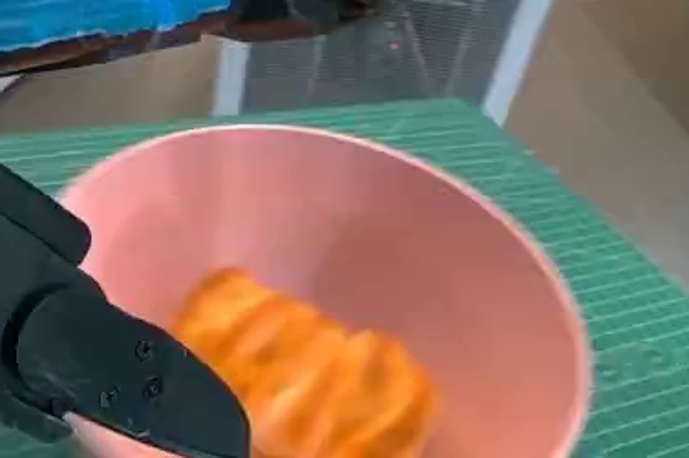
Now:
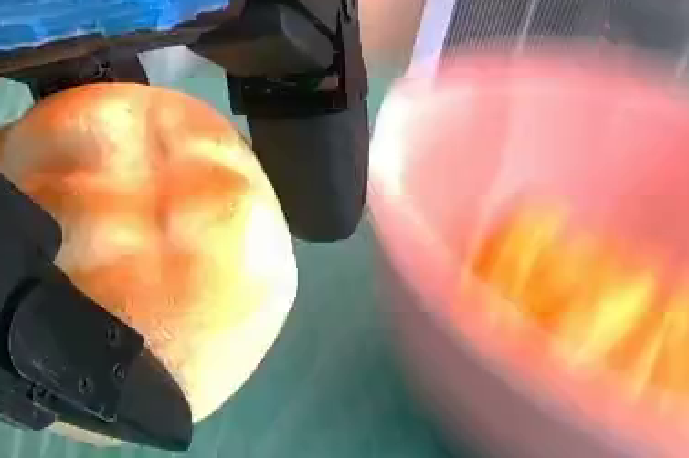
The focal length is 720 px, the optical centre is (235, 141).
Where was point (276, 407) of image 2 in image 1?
out of view
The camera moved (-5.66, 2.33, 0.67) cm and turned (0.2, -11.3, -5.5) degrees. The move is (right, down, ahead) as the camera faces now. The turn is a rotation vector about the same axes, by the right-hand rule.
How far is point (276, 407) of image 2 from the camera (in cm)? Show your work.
In image 1: out of view, so can't triangulate
Depth by eye ~ 28.1 cm
